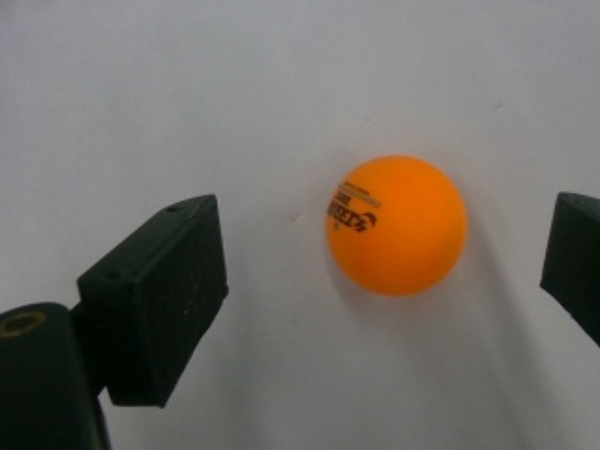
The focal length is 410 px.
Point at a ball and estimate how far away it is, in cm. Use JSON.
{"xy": [396, 225], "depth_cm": 10.1}
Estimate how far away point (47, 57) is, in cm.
15.3
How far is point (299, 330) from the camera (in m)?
0.14
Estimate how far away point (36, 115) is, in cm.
15.0
